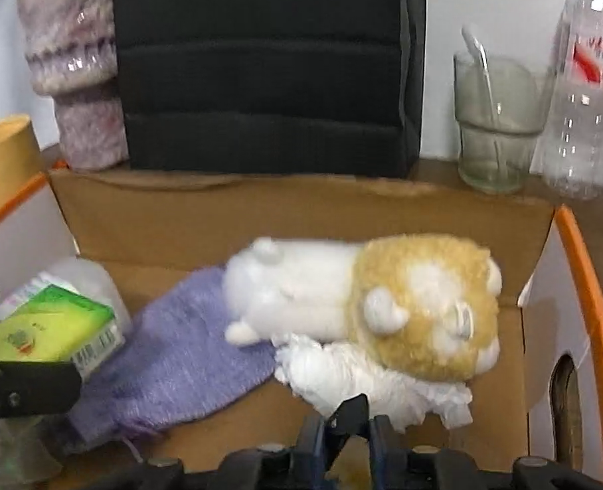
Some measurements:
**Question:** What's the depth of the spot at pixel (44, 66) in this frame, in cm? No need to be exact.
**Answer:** approx. 42 cm

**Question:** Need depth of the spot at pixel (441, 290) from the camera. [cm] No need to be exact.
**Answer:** approx. 16 cm

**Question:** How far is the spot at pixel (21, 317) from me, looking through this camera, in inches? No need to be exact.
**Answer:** approx. 7 in

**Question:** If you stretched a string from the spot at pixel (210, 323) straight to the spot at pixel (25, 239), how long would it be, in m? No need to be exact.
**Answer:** approx. 0.15 m

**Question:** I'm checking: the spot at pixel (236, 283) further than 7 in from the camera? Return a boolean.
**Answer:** true

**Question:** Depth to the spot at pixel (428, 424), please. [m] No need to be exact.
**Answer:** approx. 0.21 m

